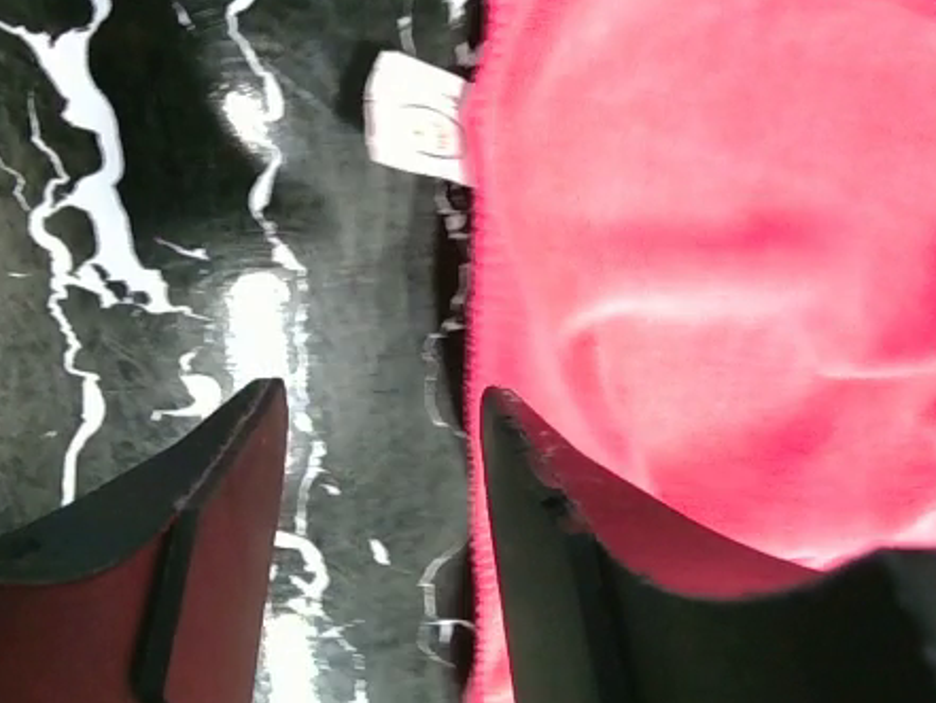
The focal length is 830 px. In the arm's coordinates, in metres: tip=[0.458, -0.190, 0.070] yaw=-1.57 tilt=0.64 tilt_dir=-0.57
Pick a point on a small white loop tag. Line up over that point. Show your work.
Small white loop tag: at (412, 105)
Where the gripper would land: (296, 308)
Gap right in the picture ≈ 0.028 m
Gap up in the picture ≈ 0.047 m
Picture right, in the arm's axes = (cos(yaw), sin(yaw)) = (cos(-1.57), sin(-1.57)) = (0.001, -1.000)
Picture up, in the arm's axes = (-sin(yaw), cos(yaw)) = (1.000, 0.001)
Move = gap right × picture right + gap up × picture up = 0.028 × (0.001, -1.000) + 0.047 × (1.000, 0.001) = (0.047, -0.028) m
Goal = tip + move = (0.458, -0.190) + (0.047, -0.028) = (0.505, -0.218) m
Length of the move = √(0.047² + (-0.028)²) = 0.055 m
Already lined up (within 0.02 m)? 0.055 ≥ 0.02, so no
